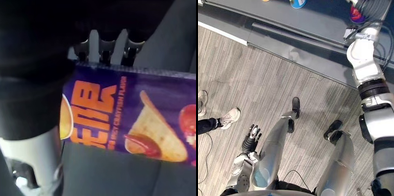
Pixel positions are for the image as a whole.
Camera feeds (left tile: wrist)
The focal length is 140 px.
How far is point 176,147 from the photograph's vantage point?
9.2 centimetres

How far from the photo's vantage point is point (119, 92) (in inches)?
3.56

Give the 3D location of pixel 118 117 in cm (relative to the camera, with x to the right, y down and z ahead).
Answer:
(1.3, 1.2, 9.2)

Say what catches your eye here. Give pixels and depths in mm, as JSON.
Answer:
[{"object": "purple chips can", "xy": [147, 119], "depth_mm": 90}]

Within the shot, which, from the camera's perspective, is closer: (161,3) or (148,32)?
(161,3)

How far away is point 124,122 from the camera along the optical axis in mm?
92

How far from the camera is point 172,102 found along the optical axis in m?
0.088

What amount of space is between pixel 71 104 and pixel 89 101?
0.042 ft

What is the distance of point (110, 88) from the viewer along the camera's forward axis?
9.1 cm

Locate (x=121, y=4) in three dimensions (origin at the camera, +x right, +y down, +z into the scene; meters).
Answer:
(0.010, -0.038, 0.060)

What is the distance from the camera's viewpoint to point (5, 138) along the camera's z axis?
0.059 meters

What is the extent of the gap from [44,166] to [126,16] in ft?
0.271

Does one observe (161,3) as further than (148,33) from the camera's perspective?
No

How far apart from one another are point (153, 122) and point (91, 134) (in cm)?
4.0

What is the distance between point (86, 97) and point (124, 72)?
0.028 meters

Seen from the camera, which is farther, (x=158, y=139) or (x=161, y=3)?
(x=158, y=139)

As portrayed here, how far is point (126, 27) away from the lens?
7.5 centimetres

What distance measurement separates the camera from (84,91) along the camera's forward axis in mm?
93
